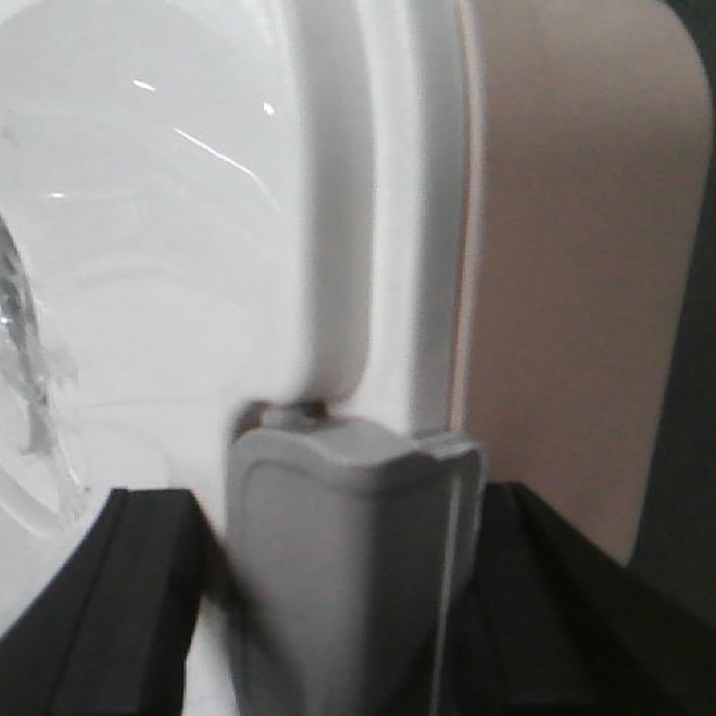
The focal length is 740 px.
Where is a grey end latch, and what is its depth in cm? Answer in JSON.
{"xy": [354, 515], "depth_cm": 8.2}
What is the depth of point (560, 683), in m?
0.073
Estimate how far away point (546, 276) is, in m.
0.095
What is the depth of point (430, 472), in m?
0.083
